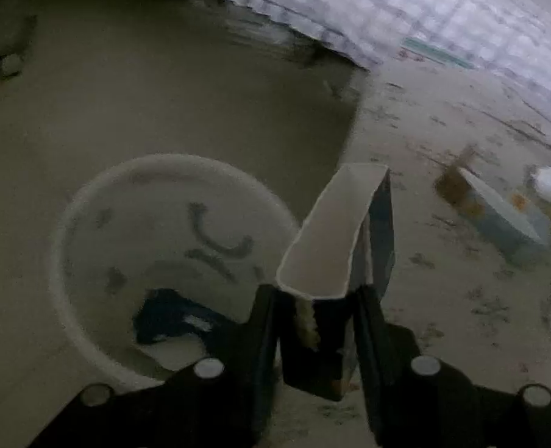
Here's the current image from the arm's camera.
What's the distance from my viewpoint to the spot at pixel (545, 259)?
[A] 49.0 cm
[B] 29.4 cm
B
How far are the spot at pixel (296, 6) and the spot at pixel (545, 184) from each other?
[A] 48.8 cm
[B] 87.8 cm
A
What's the depth of the spot at pixel (296, 6) in this frame?
[A] 121.6 cm
[B] 56.6 cm
B
